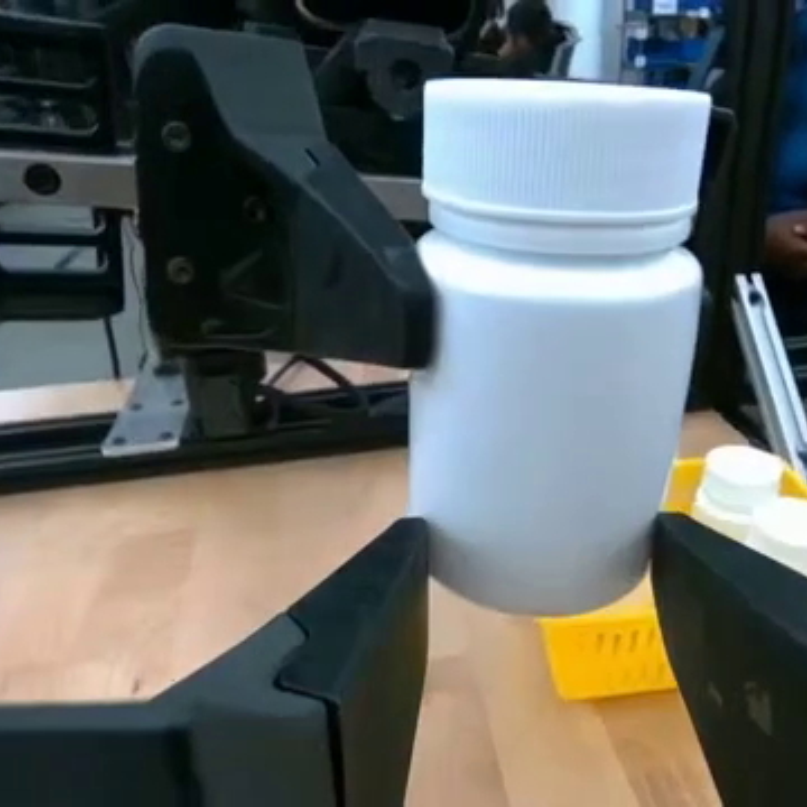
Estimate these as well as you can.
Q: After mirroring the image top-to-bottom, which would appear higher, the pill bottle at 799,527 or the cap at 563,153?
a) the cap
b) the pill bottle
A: b
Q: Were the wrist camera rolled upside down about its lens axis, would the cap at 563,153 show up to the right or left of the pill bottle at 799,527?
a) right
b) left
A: a
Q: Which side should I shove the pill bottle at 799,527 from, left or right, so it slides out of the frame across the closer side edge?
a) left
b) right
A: a
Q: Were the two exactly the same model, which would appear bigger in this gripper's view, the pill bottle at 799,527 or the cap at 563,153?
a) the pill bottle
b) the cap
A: b
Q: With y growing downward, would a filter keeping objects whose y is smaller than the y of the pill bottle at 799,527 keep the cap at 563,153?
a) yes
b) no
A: a
